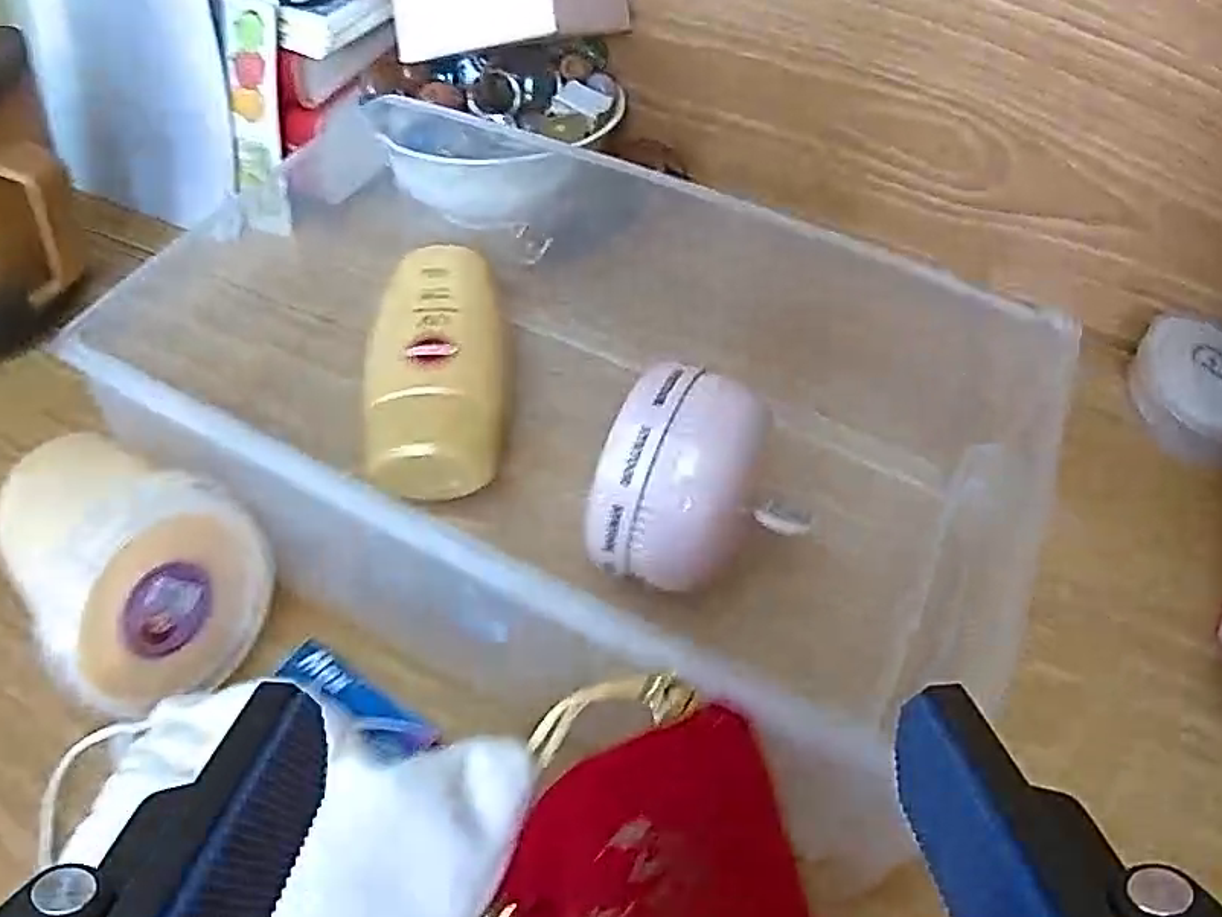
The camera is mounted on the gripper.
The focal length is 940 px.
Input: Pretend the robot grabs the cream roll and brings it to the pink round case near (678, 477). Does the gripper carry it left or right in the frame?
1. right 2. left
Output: 1
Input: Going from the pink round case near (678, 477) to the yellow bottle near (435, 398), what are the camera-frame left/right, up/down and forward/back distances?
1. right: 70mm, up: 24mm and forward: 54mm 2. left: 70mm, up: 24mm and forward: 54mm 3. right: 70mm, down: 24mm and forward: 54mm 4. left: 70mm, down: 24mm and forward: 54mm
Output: 2
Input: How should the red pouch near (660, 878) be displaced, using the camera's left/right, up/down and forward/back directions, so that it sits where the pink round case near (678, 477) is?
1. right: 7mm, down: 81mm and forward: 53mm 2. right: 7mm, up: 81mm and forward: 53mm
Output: 2
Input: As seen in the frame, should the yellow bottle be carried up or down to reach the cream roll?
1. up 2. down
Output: 2
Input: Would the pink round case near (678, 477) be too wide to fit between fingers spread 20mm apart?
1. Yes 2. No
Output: 1
